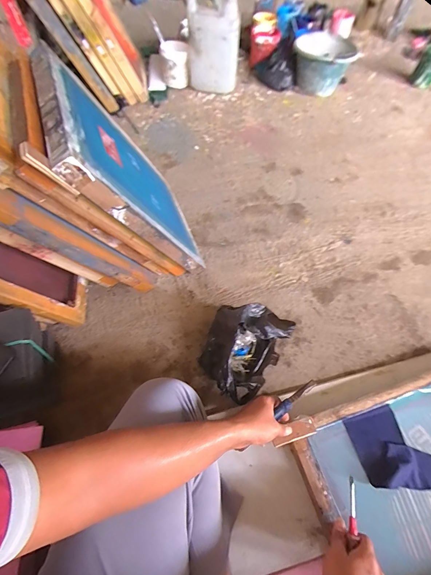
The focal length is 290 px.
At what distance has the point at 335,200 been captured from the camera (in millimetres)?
940

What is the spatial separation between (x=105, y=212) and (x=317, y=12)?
151.8 centimetres

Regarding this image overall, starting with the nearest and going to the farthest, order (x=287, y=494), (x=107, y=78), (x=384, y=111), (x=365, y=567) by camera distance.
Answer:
1. (x=365, y=567)
2. (x=287, y=494)
3. (x=107, y=78)
4. (x=384, y=111)

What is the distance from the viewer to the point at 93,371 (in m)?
0.655

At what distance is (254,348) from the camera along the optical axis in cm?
67.8

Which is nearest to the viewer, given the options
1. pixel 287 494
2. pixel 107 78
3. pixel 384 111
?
pixel 287 494

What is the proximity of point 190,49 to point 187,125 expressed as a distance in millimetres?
263

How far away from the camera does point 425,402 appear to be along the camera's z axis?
63.2 cm

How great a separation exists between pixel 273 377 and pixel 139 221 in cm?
45.2

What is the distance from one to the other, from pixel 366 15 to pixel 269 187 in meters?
1.221

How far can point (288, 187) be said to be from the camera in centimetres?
96.6

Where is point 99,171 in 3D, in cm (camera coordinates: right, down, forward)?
(-18.8, -18.8, 46.7)

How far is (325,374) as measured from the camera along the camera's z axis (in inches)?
26.74

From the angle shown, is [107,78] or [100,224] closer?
[100,224]

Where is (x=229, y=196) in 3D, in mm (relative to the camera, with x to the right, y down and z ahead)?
(47, -298, 939)

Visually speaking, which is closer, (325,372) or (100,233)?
(100,233)

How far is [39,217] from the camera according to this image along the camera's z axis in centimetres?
49.3

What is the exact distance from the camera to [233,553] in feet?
1.674

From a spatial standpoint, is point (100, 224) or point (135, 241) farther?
point (135, 241)

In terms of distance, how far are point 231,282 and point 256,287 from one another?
0.230 ft

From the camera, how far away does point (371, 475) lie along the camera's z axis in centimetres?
55.9

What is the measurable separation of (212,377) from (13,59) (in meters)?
0.734

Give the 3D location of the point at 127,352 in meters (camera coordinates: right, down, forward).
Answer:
(-0.212, 0.156, 0.690)
